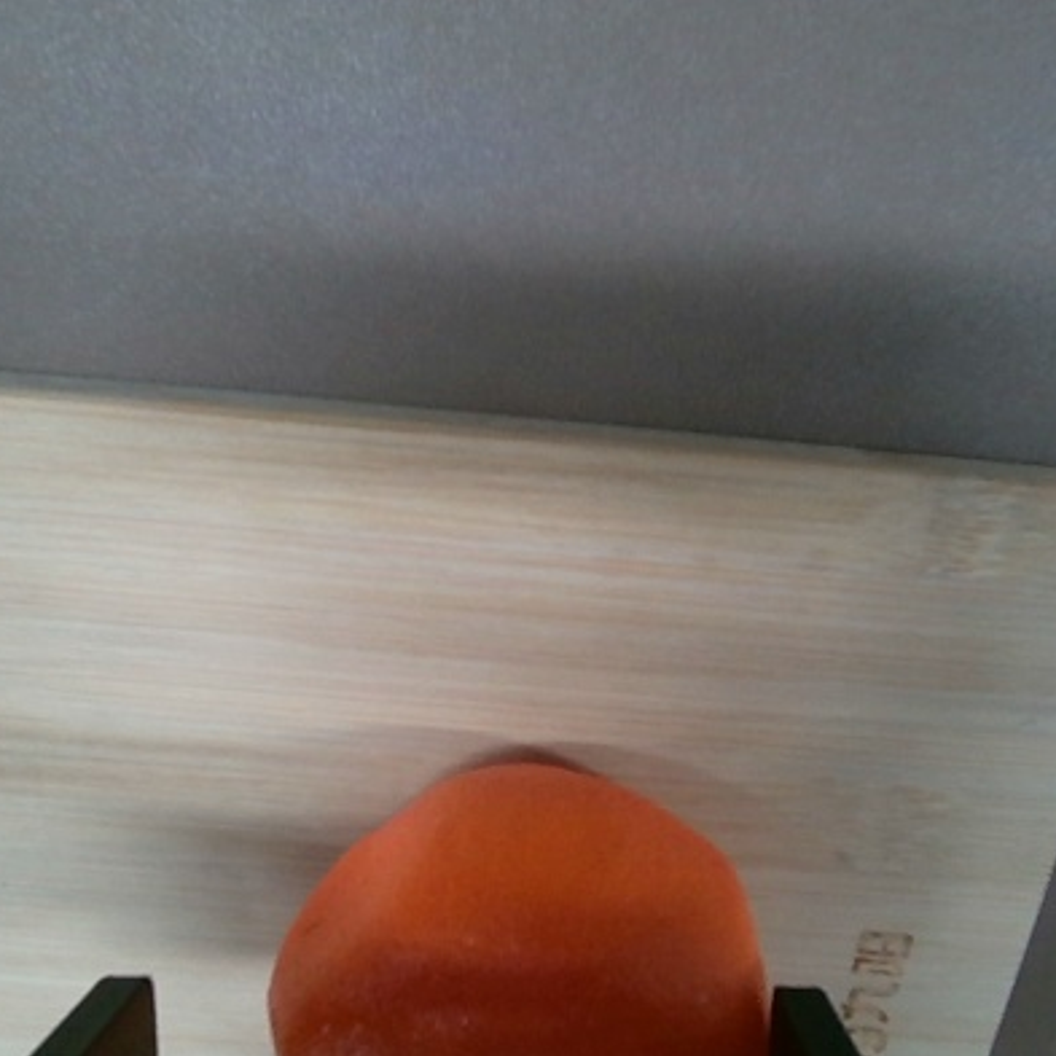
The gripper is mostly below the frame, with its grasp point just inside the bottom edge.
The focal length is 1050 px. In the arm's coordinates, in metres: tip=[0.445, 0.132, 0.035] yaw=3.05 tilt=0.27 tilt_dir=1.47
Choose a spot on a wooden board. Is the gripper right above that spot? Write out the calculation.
Wooden board: pixel (200, 665)
Where the gripper would land: (464, 1042)
Gap right in the picture ≈ -0.042 m
Gap up in the picture ≈ 0.054 m
Picture right, in the arm's axes = (cos(yaw), sin(yaw)) = (cos(3.05), sin(3.05)) = (-0.996, 0.091)
Picture up, in the arm's axes = (-sin(yaw), cos(yaw)) = (-0.091, -0.996)
Move = gap right × picture right + gap up × picture up = -0.042 × (-0.996, 0.091) + 0.054 × (-0.091, -0.996) = (0.037, -0.058) m
New position = tip + move = (0.445, 0.132) + (0.037, -0.058) = (0.482, 0.074) m
Distance to move = √(0.037² + (-0.058)²) = 0.069 m
Lined up (within 0.02 m)? 0.069 ≥ 0.02, so no
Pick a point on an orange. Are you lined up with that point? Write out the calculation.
Orange: pixel (517, 1046)
Where the gripper would land: (464, 1042)
Gap right in the picture ≈ 0.009 m
Gap up in the picture ≈ 0.022 m
Picture right, in the arm's axes = (cos(yaw), sin(yaw)) = (cos(3.05), sin(3.05)) = (-0.996, 0.091)
Picture up, in the arm's axes = (-sin(yaw), cos(yaw)) = (-0.091, -0.996)
Move = gap right × picture right + gap up × picture up = 0.009 × (-0.996, 0.091) + 0.022 × (-0.091, -0.996) = (-0.011, -0.021) m
New position = tip + move = (0.445, 0.132) + (-0.011, -0.021) = (0.434, 0.111) m
Distance to move = √((-0.011)² + (-0.021)²) = 0.024 m
Lined up (within 0.02 m)? 0.024 ≥ 0.02, so no
